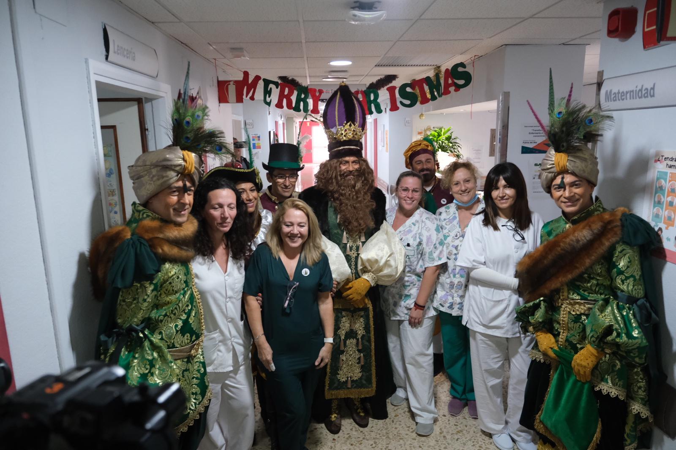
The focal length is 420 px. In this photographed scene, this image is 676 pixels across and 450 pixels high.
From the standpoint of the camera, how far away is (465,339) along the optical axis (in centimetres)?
282

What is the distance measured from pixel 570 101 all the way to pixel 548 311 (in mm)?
1043

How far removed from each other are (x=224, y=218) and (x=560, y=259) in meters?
1.59

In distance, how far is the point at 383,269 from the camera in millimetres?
2420

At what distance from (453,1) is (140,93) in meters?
1.97

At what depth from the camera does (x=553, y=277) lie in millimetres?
1999

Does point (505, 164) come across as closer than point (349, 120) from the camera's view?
Yes

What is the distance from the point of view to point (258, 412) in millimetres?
2850

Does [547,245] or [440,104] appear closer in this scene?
[547,245]

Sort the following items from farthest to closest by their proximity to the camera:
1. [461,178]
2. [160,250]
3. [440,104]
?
[440,104] → [461,178] → [160,250]

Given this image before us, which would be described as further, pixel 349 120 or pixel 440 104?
pixel 440 104

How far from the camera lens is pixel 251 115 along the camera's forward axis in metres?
9.08

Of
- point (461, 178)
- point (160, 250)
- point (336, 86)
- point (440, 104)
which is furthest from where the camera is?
point (336, 86)

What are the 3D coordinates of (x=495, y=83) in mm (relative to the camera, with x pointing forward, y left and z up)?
(4137, -1545, 1387)

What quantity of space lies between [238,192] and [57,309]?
0.91 meters

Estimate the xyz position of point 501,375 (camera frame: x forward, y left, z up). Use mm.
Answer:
(2469, -956, -885)

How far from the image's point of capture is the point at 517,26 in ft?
10.5

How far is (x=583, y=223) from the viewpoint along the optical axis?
6.27 feet

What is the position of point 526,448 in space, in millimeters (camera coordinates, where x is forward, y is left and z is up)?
(2395, -1069, -1269)

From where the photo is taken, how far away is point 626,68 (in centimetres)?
217

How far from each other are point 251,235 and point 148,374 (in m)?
0.83

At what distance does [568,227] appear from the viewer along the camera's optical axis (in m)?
2.03

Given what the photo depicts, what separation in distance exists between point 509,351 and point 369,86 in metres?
2.43
